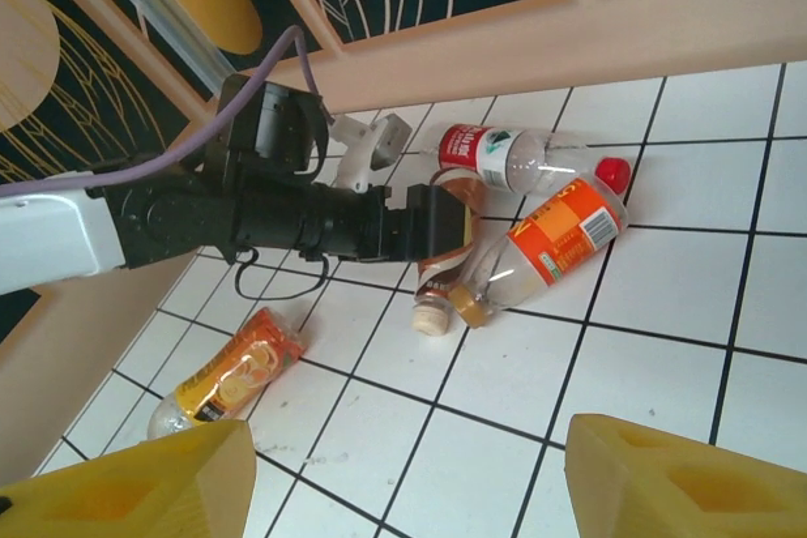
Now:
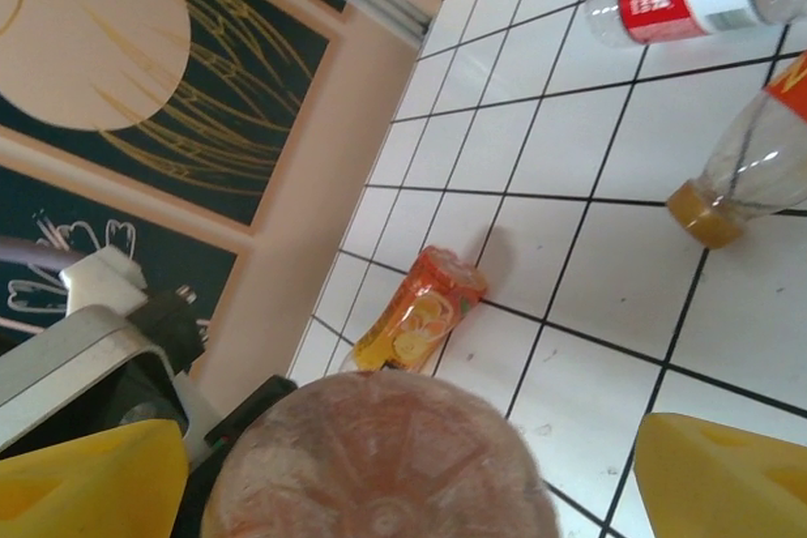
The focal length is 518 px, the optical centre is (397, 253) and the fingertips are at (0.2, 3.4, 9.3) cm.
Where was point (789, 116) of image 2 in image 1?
[517, 251]
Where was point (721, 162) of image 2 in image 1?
[481, 273]
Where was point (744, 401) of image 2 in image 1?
[477, 425]
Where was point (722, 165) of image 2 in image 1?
[482, 274]
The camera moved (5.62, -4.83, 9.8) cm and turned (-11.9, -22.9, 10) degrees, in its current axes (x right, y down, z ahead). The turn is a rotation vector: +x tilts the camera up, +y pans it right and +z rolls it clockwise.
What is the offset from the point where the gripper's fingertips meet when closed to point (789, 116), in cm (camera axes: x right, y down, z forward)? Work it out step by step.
In image 1: (517, 251)
Lens distortion: small
With the camera's turn undone = (517, 251) rotated by (11.9, 22.9, -10) degrees = (767, 82)
Parallax in y = 82 - 116 = -34 px
Pixels from centre = 82 - 253 = -171 px
Depth = (focal length * move down - pixels from centre * move ahead) / parallax = (518 * (-4.83) - (-171) * 9.8) / (-34) = (-2501.94 - (-1675.8)) / (-34) = -826.14 / (-34) = 24.3 cm
Right of the camera ~ 18.7 cm
Down from the camera ~ -6.6 cm
From the fingertips = (right, down, depth) - fingertips = (18.7, -6.6, 24.3) - (0.2, 3.4, 9.3) = (18.5, -10.0, 15.0) cm
If I closed now, would that point be between the fingertips? no
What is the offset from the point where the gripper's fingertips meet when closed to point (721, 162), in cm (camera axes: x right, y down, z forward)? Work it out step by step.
In image 1: (481, 273)
Lens distortion: small
With the camera's turn undone = (481, 273) rotated by (11.9, 22.9, -10) degrees = (718, 119)
Parallax in y = 119 - 162 = -43 px
Pixels from centre = 119 - 253 = -134 px
Depth = (focal length * move down - pixels from centre * move ahead) / parallax = (518 * (-4.83) - (-134) * 9.8) / (-43) = (-2501.94 - (-1313.2)) / (-43) = -1188.74 / (-43) = 27.6 cm
Right of the camera ~ 17.4 cm
Down from the camera ~ -4.9 cm
From the fingertips = (right, down, depth) - fingertips = (17.4, -4.9, 27.6) - (0.2, 3.4, 9.3) = (17.2, -8.3, 18.3) cm
If I closed now, would that point be between the fingertips? no
